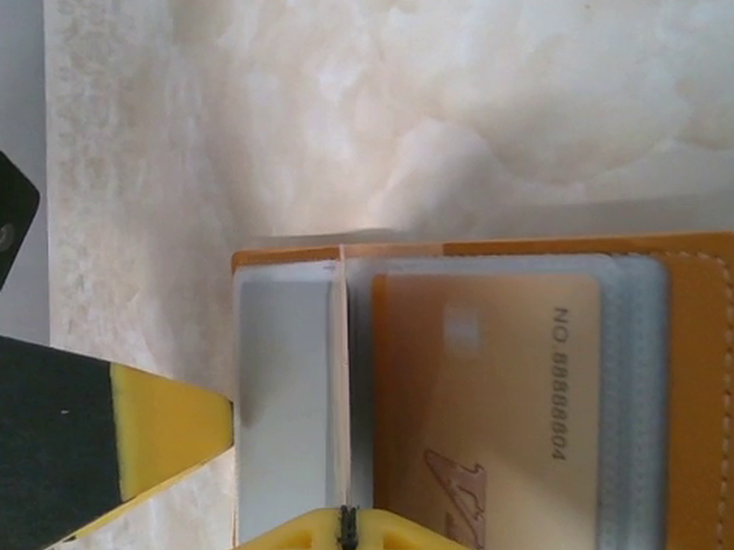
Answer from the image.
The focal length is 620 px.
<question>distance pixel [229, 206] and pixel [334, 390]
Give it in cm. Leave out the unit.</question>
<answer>9.8</answer>
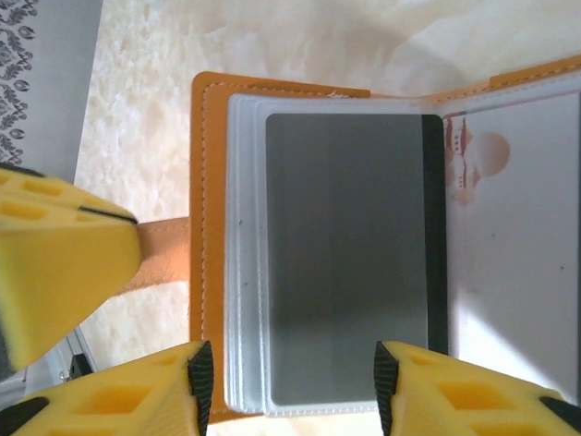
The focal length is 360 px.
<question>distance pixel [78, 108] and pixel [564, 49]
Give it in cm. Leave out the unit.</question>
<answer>52.4</answer>
